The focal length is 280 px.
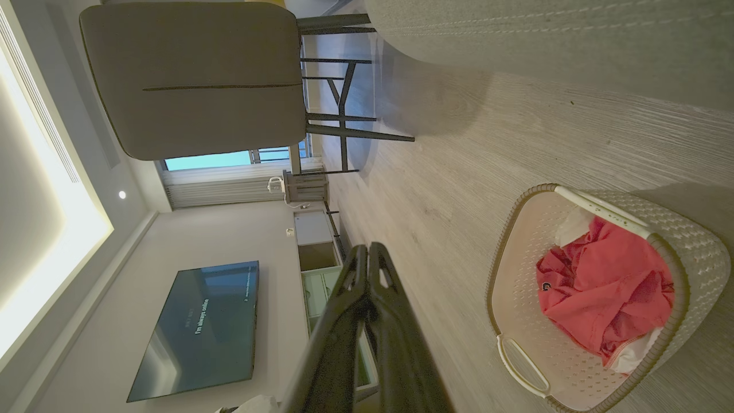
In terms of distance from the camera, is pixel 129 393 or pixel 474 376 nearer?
pixel 474 376

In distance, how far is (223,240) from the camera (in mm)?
3023

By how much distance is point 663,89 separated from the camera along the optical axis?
0.492ft

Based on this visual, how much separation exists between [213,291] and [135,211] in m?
1.83

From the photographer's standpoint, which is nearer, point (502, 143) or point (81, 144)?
point (502, 143)

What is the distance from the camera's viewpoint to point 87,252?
2.38m

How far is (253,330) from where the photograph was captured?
6.440ft

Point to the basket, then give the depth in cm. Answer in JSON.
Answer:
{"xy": [516, 269], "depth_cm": 48.0}

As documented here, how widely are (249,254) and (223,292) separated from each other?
59.7cm

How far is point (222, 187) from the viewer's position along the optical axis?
3.56 meters

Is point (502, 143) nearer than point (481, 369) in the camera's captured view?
Yes

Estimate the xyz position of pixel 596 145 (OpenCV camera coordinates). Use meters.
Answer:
(0.359, -0.091, 0.430)

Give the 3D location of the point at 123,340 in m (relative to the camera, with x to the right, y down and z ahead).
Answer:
(-1.755, 0.988, 1.973)

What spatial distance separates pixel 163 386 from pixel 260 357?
55.3cm

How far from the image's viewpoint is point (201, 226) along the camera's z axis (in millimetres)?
3234

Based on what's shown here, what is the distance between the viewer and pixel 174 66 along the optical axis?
71.3 centimetres

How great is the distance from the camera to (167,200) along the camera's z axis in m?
3.43

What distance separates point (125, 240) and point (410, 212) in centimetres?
333.4
